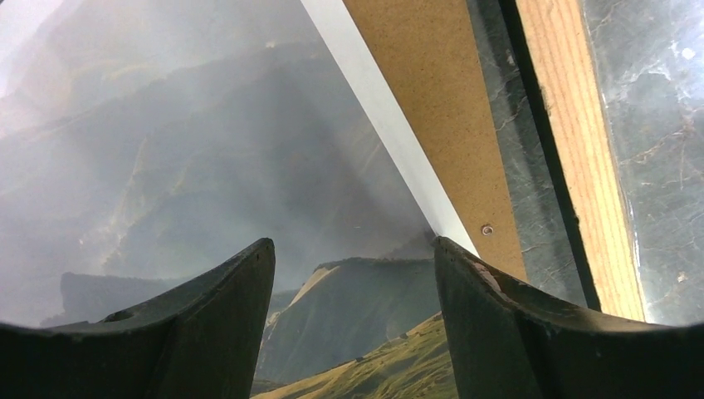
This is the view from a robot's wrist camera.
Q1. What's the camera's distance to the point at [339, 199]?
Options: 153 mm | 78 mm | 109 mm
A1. 153 mm

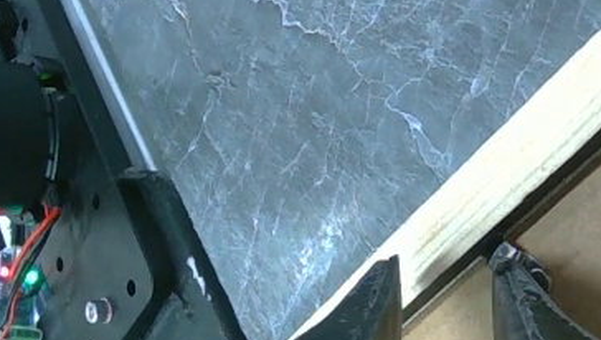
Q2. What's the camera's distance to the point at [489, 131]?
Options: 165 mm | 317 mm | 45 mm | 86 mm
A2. 165 mm

